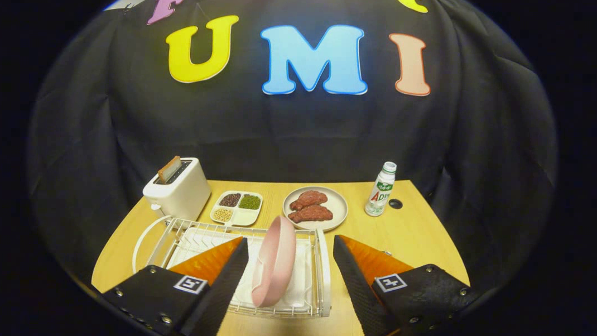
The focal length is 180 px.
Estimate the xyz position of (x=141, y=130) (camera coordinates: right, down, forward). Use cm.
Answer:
(-70.8, -19.5, 58.4)

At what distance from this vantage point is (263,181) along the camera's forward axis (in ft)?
2.38

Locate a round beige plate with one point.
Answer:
(338, 209)

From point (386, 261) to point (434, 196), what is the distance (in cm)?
96.8

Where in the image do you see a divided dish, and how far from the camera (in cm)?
[236,207], 54.1 cm

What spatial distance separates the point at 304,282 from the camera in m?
0.32

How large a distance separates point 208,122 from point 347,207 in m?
0.59

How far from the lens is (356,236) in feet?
1.50

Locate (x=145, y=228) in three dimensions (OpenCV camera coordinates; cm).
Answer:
(-51.9, 23.7, 42.3)

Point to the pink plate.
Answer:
(274, 262)

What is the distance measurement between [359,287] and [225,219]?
1.616ft

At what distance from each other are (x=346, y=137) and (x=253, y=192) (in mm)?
396

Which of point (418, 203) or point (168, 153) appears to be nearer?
point (418, 203)

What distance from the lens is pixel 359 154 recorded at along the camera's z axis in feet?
2.18

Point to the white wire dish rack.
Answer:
(316, 287)

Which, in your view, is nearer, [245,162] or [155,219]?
[155,219]

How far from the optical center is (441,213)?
719 millimetres

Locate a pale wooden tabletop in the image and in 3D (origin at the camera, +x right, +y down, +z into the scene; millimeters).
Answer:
(410, 238), at (331, 235, 425)

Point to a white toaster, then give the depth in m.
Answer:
(177, 191), 0.406 m

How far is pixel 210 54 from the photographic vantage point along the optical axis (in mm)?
465

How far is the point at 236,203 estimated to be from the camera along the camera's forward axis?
55.8 cm

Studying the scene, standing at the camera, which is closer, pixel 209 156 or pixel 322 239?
pixel 322 239

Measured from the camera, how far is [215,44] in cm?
44.3
